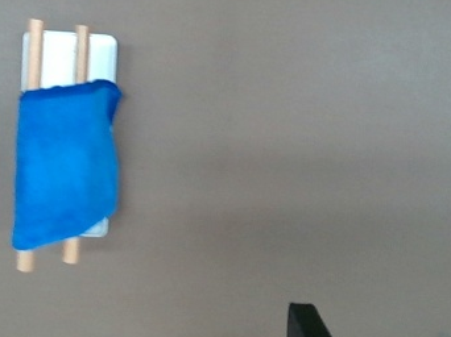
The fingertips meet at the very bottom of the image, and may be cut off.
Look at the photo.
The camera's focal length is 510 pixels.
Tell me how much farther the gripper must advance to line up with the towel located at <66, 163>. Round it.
~33 centimetres

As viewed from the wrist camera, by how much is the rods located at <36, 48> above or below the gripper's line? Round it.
12 centimetres up

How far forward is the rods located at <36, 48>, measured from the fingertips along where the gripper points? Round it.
~31 centimetres

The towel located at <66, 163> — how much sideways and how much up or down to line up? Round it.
9 centimetres left, then 1 centimetre up

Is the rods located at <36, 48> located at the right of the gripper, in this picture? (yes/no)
No

